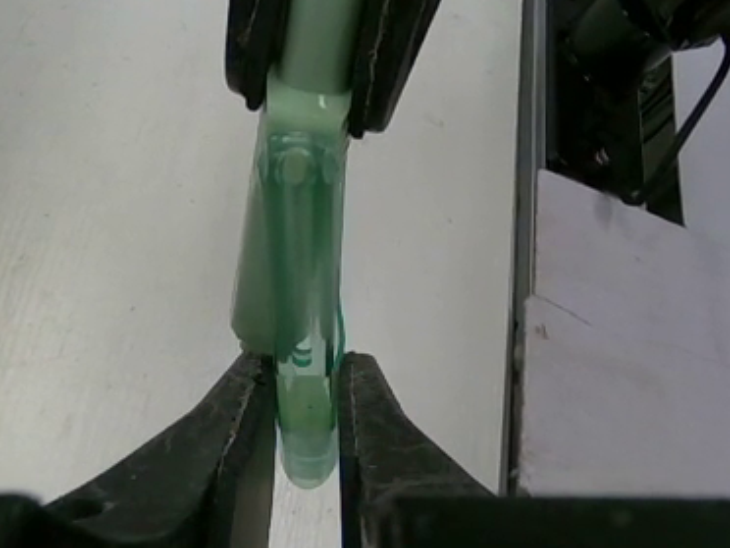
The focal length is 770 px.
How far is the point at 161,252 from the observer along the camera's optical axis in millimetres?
370

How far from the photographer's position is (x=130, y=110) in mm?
394

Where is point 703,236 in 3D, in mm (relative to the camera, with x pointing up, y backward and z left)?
(25, -533, -231)

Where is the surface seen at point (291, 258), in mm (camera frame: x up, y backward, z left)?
(2, -113, 11)

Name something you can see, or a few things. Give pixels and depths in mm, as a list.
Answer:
- green marker (291, 228): 110 mm

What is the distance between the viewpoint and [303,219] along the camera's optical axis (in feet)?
0.36

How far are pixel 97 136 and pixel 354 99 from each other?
1.018 feet

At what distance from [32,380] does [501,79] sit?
347 millimetres

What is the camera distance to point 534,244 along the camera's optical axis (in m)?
0.46

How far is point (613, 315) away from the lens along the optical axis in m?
0.47

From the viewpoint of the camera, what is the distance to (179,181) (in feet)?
1.28

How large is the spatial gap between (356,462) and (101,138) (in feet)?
1.09

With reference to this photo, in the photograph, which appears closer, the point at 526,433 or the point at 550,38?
the point at 526,433

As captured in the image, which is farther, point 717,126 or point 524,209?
point 717,126

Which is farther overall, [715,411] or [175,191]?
[715,411]

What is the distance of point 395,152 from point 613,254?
0.503ft

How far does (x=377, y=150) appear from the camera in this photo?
0.45m

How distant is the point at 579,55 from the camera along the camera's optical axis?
1.740ft
